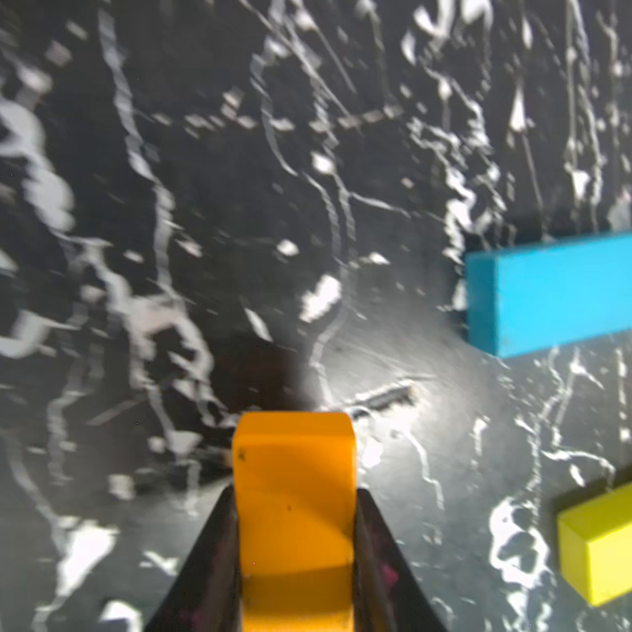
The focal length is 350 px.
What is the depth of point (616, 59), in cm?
11.3
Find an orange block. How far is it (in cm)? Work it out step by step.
Location: (294, 451)
Opposite edges: (239, 522), (353, 522)
Size in pixels = 353 - 239 = 114 px
Physical size ≈ 2.6 cm
Distance = focal length * physical size / size in pixels = 350 * 2.6 / 114 = 8.0 cm
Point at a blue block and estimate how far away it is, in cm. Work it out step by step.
Location: (579, 288)
Opposite edges: (593, 236), (608, 333)
Size in pixels = sqrt((608 - 593)^2 + (333 - 236)^2) = 98 px
Physical size ≈ 3.0 cm
Distance = focal length * physical size / size in pixels = 350 * 3.0 / 98 = 10.7 cm
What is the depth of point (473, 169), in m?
0.109
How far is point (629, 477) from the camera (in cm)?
14.4
